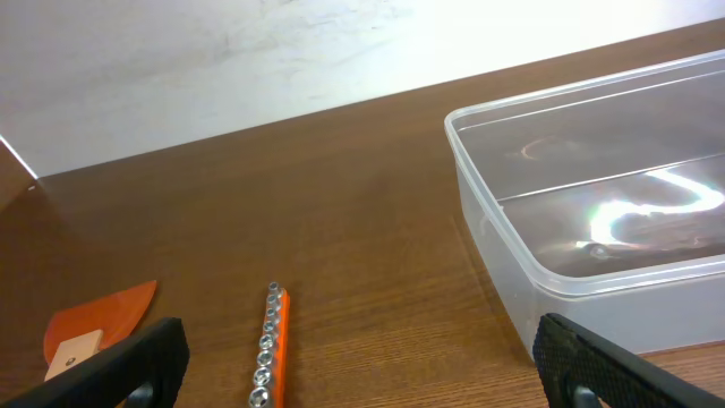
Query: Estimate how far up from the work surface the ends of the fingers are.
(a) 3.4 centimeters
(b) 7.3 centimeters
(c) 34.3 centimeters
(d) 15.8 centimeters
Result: d
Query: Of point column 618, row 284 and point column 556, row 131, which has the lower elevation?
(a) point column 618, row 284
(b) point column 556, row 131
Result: b
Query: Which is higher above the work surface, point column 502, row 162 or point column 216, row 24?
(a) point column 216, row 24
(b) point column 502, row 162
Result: a
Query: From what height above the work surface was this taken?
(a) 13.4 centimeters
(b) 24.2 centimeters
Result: b
